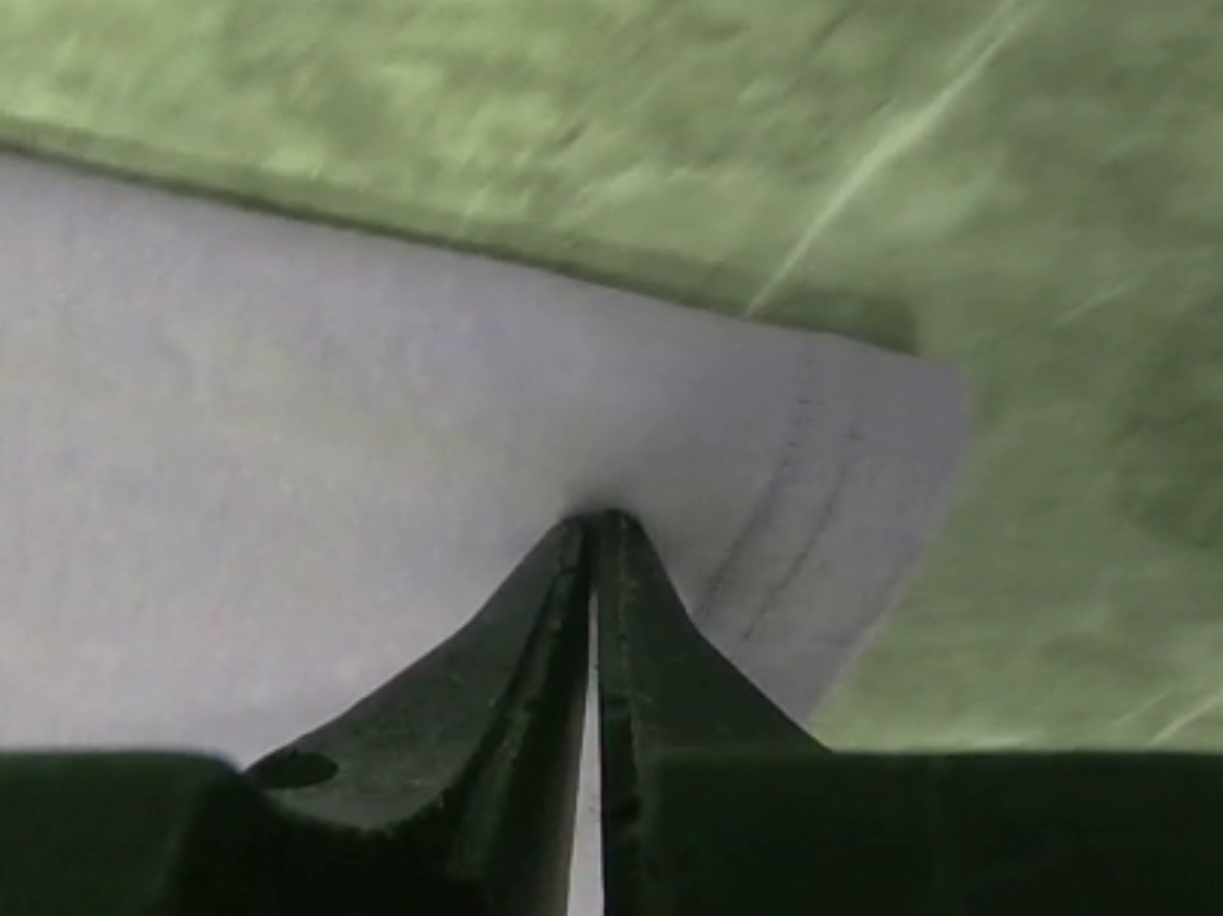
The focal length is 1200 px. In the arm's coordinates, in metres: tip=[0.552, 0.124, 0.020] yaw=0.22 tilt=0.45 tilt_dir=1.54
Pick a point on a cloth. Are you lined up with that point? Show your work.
Cloth: at (37, 453)
Going straight down, the gripper lands at: (593, 537)
Offset right in the image ~ -0.065 m
Offset up in the image ~ 0.016 m
Image right, in the arm's axes = (cos(yaw), sin(yaw)) = (cos(0.22), sin(0.22)) = (0.976, 0.218)
Image up, in the arm's axes = (-sin(yaw), cos(yaw)) = (-0.218, 0.976)
Move = offset right * image right + offset up * image up = -0.065 * (0.976, 0.218) + 0.016 * (-0.218, 0.976) = (-0.067, 0.001) m
Goal = tip + move = (0.552, 0.124) + (-0.067, 0.001) = (0.485, 0.125) m
Distance to move = sqrt((-0.067)**2 + 0.001**2) = 0.067 m
Lined up (within 0.02 m)? 0.067 >= 0.02, so no
